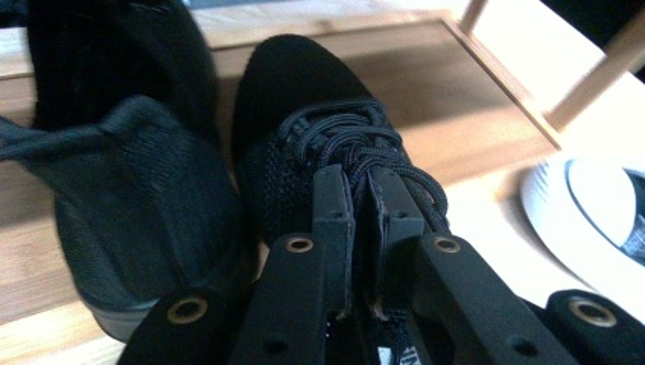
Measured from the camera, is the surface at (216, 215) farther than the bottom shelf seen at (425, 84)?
no
